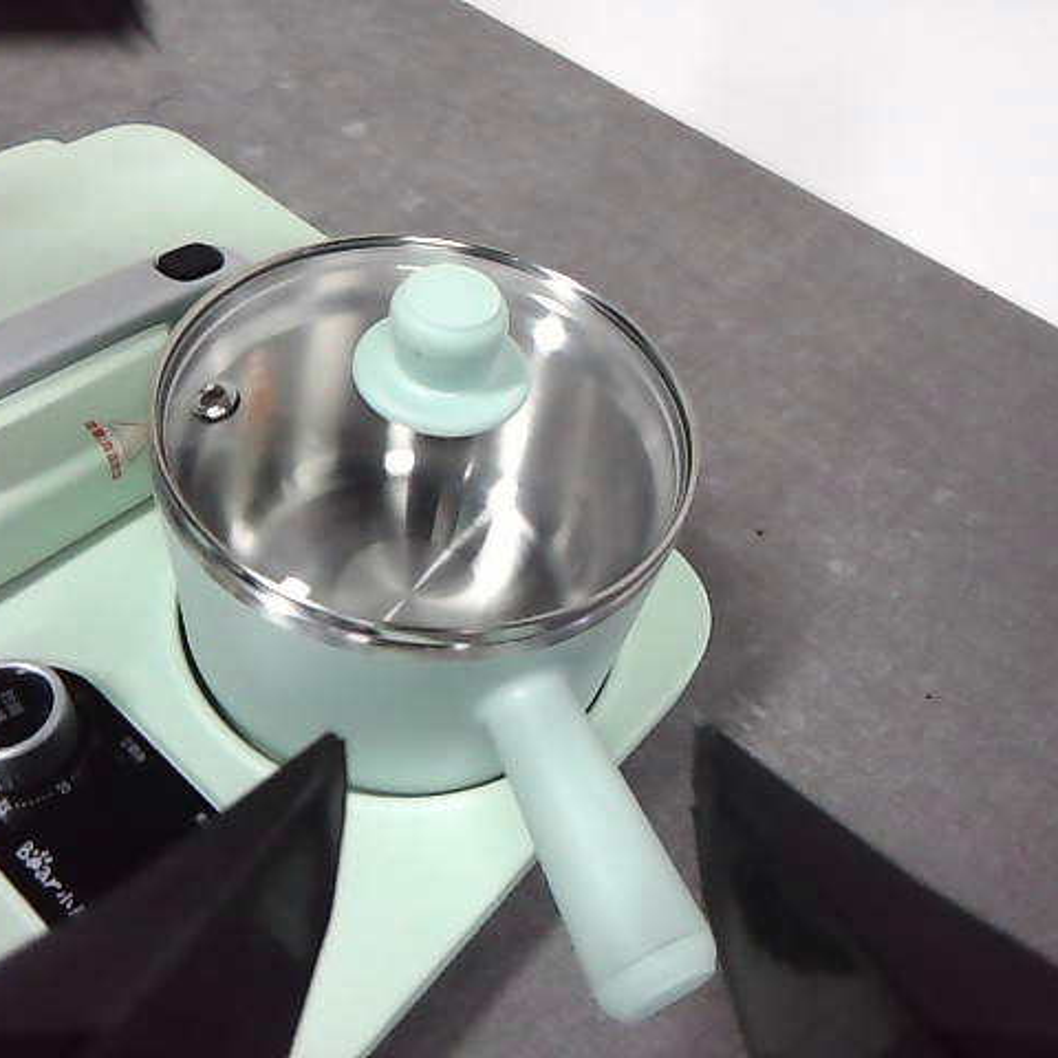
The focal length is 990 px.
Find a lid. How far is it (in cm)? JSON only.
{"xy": [391, 380], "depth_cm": 26.8}
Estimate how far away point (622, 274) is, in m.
0.60
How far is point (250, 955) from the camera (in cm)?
9.0
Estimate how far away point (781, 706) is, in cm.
42.1
